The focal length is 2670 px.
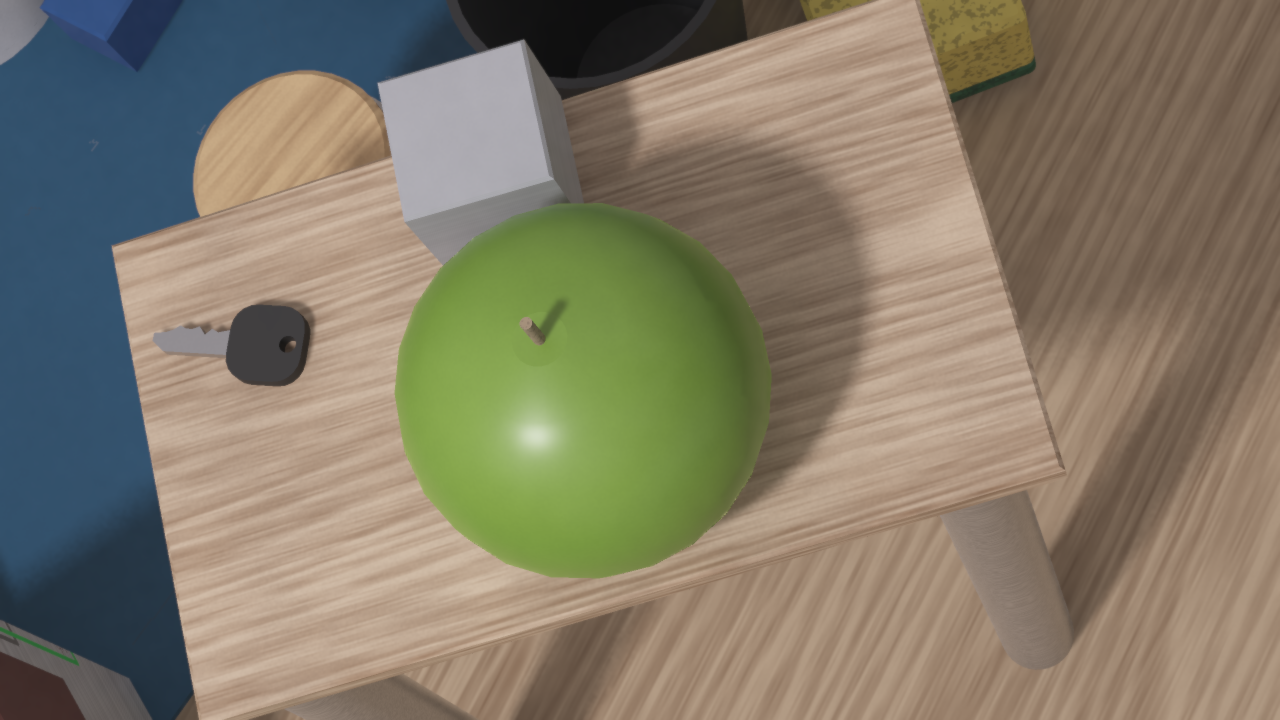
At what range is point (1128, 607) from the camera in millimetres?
752

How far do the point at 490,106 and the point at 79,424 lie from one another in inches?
12.19

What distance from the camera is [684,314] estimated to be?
52.1cm

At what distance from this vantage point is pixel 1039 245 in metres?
0.789

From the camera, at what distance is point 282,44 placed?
86.3 centimetres

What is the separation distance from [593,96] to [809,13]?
0.618 feet

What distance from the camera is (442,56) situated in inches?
33.42

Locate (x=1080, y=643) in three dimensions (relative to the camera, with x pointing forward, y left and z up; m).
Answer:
(0.752, -0.124, -0.080)

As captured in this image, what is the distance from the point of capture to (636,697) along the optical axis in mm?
776

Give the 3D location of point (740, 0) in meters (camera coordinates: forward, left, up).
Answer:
(0.764, -0.029, 0.103)

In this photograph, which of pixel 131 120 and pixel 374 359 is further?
pixel 131 120

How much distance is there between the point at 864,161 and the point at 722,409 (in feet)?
0.299

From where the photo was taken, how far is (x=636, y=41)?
831mm

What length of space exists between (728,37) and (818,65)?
0.527 feet

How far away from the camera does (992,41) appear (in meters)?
0.774

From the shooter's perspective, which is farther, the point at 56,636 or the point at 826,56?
the point at 56,636

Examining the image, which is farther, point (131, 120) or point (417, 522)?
point (131, 120)

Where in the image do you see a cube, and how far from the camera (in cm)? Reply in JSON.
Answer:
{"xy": [477, 145], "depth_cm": 57.3}
